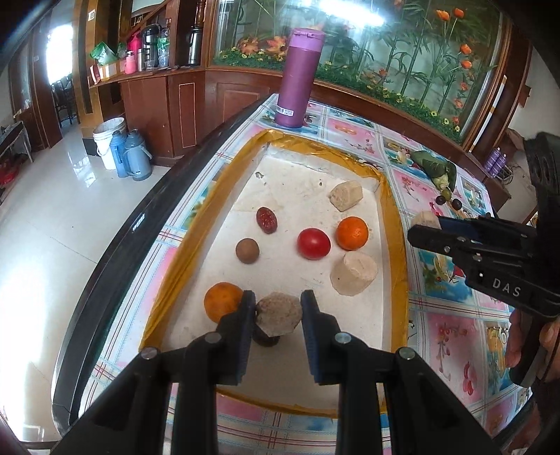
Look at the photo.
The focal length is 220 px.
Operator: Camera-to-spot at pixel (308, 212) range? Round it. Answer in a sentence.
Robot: The spot at pixel (308, 212) is at a depth of 25 cm.
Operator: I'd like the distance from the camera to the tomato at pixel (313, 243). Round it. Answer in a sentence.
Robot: The range from the camera to the tomato at pixel (313, 243) is 19 cm.
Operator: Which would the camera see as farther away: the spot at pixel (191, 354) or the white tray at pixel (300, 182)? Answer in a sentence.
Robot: Of the spot at pixel (191, 354) and the white tray at pixel (300, 182), the more distant from the viewpoint is the white tray at pixel (300, 182).
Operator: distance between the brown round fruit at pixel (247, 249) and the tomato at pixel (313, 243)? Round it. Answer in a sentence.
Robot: The distance separating the brown round fruit at pixel (247, 249) and the tomato at pixel (313, 243) is roughly 6 cm.
